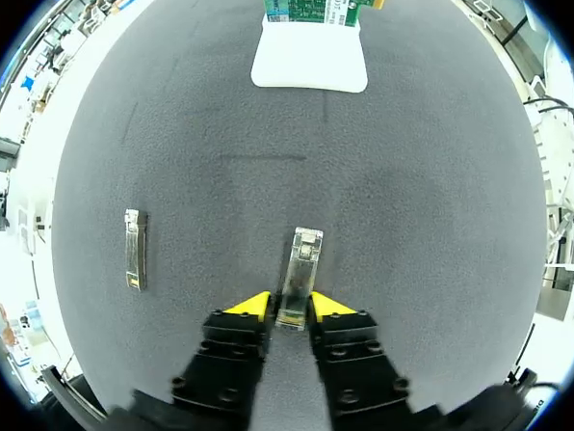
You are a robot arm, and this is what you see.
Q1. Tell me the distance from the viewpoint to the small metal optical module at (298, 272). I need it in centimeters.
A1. 10.2 cm

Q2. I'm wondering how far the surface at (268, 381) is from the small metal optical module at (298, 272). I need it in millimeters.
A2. 83 mm

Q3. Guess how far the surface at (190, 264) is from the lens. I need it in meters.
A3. 0.111 m

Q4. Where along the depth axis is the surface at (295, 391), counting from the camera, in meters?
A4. 0.100 m

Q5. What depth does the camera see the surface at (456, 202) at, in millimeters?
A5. 103 mm

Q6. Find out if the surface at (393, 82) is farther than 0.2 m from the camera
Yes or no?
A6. no

